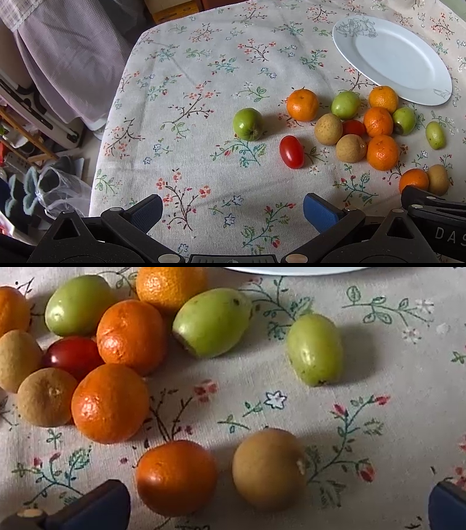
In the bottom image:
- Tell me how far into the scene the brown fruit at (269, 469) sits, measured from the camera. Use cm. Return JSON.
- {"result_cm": 15.4}
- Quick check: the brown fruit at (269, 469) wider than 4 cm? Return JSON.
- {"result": false}
